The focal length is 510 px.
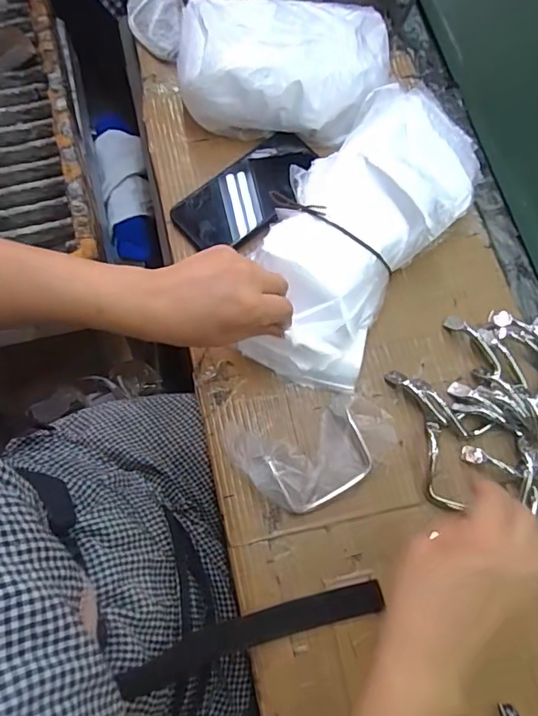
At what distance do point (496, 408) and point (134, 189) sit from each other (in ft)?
2.225

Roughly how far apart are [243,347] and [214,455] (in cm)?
10.2

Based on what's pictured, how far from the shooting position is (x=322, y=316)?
448 mm

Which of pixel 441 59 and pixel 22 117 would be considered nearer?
pixel 441 59

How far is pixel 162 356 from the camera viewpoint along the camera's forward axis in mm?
1248

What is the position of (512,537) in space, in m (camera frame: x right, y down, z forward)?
(0.150, 0.111, 0.312)

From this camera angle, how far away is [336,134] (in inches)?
21.54

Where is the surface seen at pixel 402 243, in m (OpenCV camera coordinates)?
(0.124, -0.107, 0.470)

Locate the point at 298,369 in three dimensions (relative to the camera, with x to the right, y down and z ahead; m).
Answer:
(0.028, 0.011, 0.470)

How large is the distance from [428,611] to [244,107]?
47.7 centimetres

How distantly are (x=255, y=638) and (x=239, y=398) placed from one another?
197 millimetres

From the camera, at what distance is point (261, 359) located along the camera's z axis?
1.563 ft

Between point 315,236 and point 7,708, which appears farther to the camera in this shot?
point 315,236

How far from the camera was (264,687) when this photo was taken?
40.0 centimetres

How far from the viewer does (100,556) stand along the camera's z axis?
37.3 centimetres

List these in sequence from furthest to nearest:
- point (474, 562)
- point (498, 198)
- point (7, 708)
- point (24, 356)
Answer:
point (24, 356)
point (498, 198)
point (474, 562)
point (7, 708)

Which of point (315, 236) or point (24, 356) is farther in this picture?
point (24, 356)

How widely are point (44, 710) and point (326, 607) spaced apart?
24.6 cm

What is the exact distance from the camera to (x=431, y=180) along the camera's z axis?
48.3 centimetres

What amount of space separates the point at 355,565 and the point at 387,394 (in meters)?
0.154

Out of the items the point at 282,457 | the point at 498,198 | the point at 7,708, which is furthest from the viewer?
the point at 498,198

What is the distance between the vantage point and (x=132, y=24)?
61.0cm

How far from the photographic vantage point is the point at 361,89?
0.525 m
